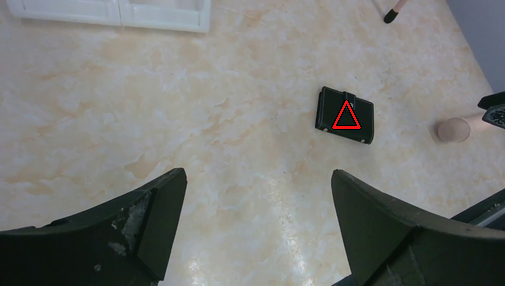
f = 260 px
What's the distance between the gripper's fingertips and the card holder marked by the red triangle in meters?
0.332
